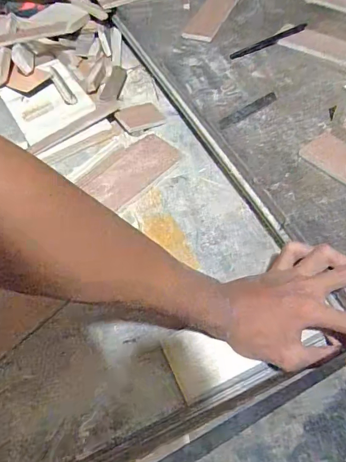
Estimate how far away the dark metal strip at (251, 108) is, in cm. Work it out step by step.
Edges: (219, 126), (275, 95)
Actual size ≈ 8.6 cm
Size in the image = √((275 - 219)² + (126 - 95)²) = 64 px
Focal length ≈ 400 px
Distance = focal length · actual size / size in the image = 400 · 8.6 / 64 = 53.8 cm
